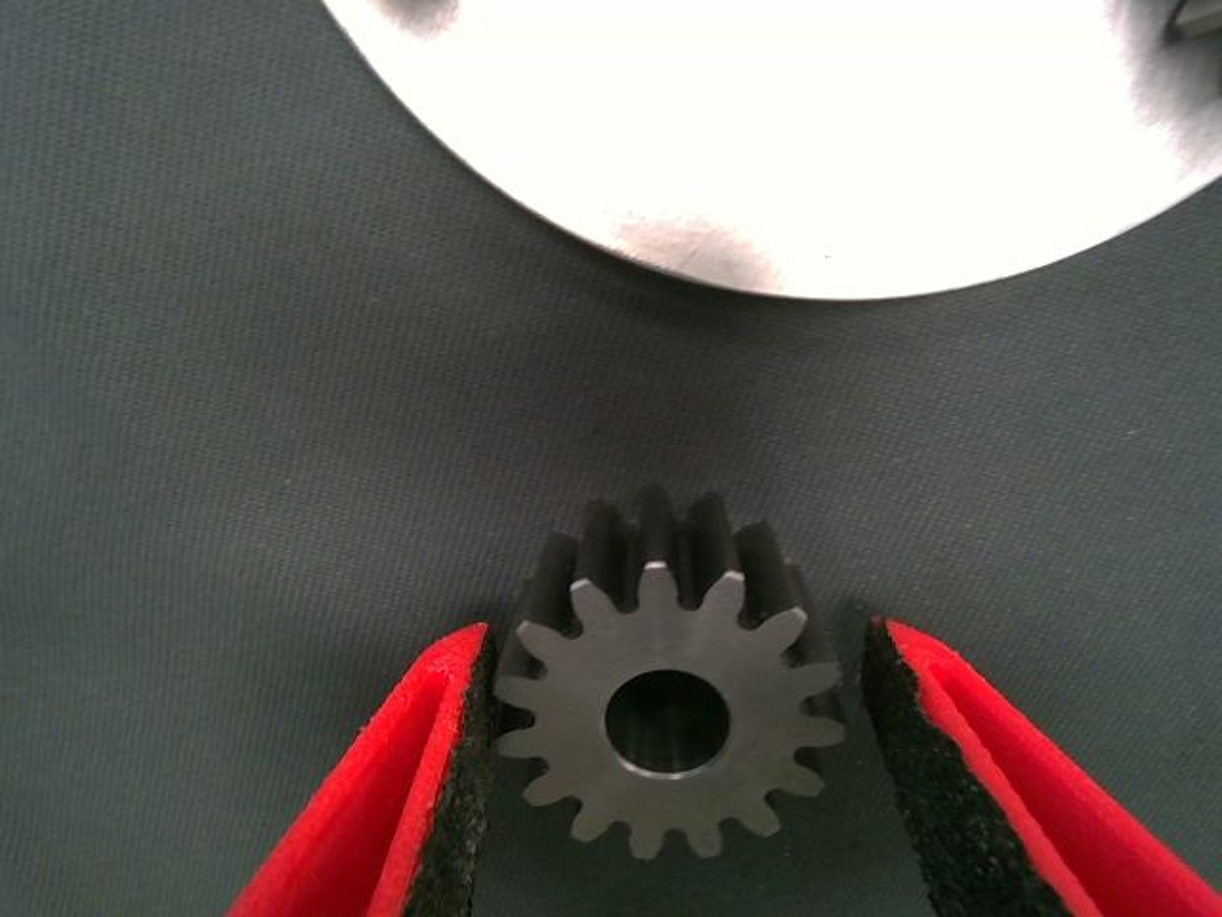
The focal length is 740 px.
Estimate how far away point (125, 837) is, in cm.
13.3
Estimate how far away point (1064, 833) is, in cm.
6.6
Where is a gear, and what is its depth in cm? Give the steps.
Pixel: (676, 707)
Edges: (656, 491), (675, 830)
Apparent size = √((675 - 656)² + (830 - 491)²) = 340 px
Actual size ≈ 4.4 cm
Depth = focal length · actual size / apparent size = 740 · 4.4 / 340 = 9.6 cm
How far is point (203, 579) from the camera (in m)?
0.114
